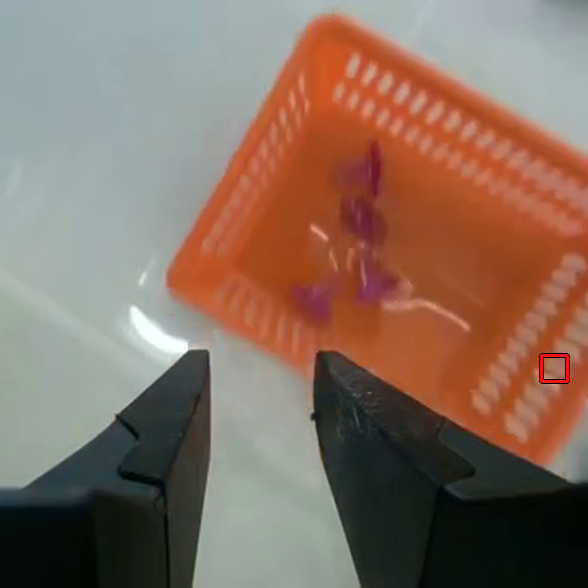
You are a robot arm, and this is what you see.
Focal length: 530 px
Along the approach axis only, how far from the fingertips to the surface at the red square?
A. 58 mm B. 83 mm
B

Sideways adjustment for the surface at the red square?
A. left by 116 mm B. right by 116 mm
B

